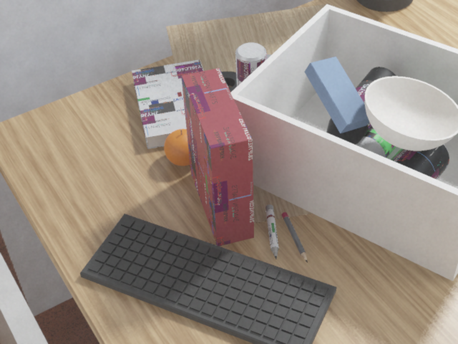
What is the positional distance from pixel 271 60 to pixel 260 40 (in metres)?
0.341

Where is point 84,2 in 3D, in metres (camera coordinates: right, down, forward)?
(-0.293, -0.344, 1.558)

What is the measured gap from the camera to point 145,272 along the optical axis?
1135 mm

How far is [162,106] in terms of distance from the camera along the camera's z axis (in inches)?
54.54

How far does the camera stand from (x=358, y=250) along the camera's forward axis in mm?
1172

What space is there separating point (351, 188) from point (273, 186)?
0.514 ft

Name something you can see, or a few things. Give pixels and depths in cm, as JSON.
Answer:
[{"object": "box", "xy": [220, 155], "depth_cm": 105.2}, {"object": "pencil", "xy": [294, 236], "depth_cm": 118.5}]

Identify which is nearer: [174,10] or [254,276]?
[254,276]

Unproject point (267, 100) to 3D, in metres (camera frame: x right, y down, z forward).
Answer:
(0.064, -0.119, 1.276)

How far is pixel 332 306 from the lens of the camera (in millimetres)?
1102

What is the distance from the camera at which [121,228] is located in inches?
47.18

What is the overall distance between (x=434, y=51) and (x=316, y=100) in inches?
9.74

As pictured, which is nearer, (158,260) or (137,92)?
(158,260)

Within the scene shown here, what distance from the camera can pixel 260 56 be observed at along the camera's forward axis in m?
1.306

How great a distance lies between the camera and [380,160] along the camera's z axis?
3.499 ft

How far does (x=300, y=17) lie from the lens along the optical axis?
161.8 centimetres

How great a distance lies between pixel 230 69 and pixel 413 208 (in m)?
0.555
